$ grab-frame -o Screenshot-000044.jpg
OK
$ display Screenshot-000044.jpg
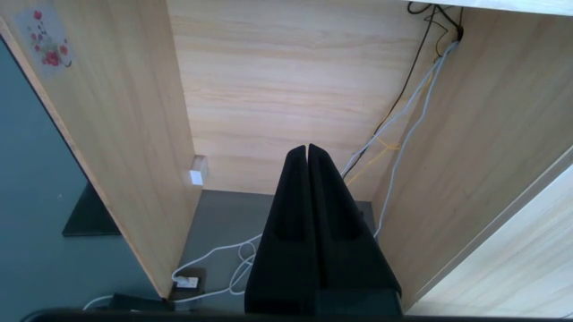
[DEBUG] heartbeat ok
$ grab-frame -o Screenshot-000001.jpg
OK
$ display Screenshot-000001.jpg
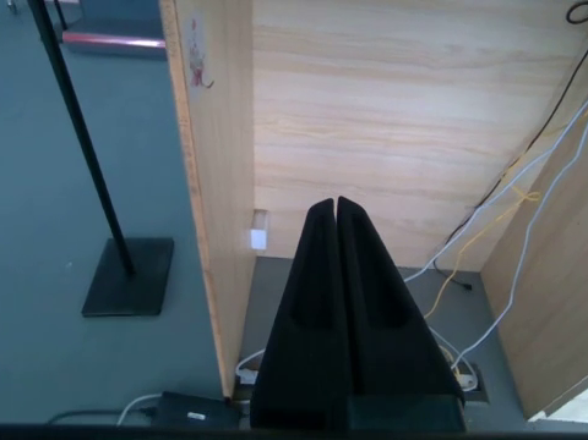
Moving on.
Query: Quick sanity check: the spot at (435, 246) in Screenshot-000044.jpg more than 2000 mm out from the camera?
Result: No.
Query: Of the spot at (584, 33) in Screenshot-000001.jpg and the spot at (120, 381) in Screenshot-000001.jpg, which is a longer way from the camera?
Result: The spot at (120, 381) in Screenshot-000001.jpg is deeper.
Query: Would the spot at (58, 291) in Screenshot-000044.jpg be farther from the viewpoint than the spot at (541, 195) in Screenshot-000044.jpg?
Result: Yes.
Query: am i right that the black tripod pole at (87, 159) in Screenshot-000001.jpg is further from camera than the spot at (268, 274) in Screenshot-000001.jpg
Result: No.
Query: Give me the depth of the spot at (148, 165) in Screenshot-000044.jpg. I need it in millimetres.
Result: Roughly 748 mm from the viewpoint.
